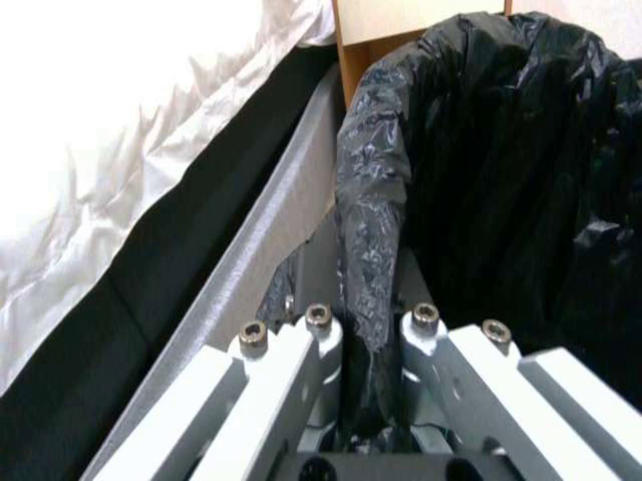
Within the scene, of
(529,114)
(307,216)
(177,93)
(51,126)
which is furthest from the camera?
(307,216)

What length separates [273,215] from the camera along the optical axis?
58.5 cm

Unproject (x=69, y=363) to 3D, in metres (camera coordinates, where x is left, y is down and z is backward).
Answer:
(0.252, 0.093, -0.322)

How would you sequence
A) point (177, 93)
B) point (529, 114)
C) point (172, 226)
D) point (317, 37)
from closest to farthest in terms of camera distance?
point (529, 114)
point (177, 93)
point (172, 226)
point (317, 37)

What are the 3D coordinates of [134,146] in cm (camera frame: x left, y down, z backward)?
(19.5, -7.3, -33.8)

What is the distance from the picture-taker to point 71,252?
0.918 ft

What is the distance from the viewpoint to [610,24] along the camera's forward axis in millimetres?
895

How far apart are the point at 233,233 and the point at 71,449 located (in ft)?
1.01

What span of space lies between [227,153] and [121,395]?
0.30 m

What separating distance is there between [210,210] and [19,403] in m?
0.28

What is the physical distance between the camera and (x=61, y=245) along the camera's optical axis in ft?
0.89

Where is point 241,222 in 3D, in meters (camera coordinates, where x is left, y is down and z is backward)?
(0.143, -0.023, -0.580)

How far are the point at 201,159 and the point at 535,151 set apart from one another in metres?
0.43

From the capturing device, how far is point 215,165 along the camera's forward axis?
1.681 ft

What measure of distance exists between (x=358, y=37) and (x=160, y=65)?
56.5 cm

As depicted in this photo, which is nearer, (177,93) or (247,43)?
(177,93)

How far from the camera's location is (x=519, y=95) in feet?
0.55

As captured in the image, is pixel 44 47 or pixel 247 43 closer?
pixel 44 47

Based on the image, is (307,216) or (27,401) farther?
(307,216)

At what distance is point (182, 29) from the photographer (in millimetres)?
392

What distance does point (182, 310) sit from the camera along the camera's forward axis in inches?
17.90

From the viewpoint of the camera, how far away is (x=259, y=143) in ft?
2.08

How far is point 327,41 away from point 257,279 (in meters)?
0.58
